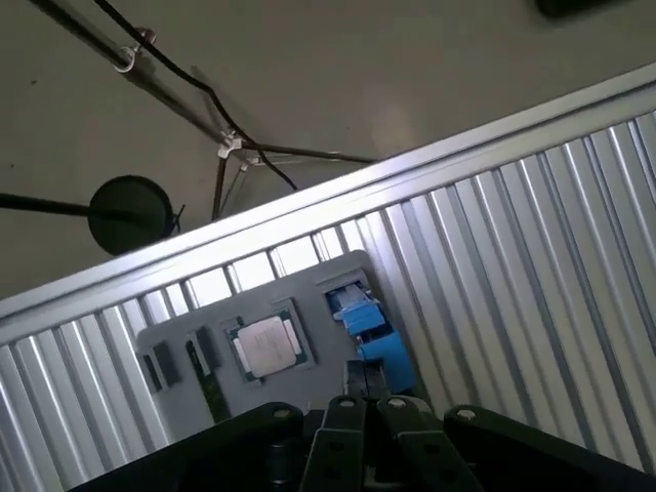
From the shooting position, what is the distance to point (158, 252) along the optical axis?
34.1 centimetres

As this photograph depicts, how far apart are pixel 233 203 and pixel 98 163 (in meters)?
0.416

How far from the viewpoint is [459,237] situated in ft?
1.122

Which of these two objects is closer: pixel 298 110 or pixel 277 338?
pixel 277 338

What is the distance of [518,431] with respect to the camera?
0.103m

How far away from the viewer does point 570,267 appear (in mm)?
340

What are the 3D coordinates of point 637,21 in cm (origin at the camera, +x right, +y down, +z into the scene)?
(88.2, -65.8, 114.8)

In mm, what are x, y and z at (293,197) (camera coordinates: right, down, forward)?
(-29, -46, 342)

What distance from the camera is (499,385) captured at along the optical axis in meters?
0.340

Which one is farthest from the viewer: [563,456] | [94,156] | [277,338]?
[94,156]

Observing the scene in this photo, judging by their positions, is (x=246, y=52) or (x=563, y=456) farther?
(x=246, y=52)

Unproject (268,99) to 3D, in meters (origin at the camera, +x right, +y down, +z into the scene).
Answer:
(-0.172, -0.439, 1.170)

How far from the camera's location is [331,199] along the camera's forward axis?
0.343m

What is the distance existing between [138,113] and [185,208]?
1.021ft

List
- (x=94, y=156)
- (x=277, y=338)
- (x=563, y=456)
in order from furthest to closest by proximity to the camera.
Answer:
(x=94, y=156), (x=277, y=338), (x=563, y=456)

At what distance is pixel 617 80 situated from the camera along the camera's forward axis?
13.23 inches

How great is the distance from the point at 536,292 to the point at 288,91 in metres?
1.011

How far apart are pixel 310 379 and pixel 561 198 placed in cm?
26.0

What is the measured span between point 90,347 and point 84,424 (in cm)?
6.5

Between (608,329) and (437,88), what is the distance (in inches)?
38.98

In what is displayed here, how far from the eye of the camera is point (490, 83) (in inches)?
45.86

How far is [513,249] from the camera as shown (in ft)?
1.119

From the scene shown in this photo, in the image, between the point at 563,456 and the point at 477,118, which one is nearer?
the point at 563,456
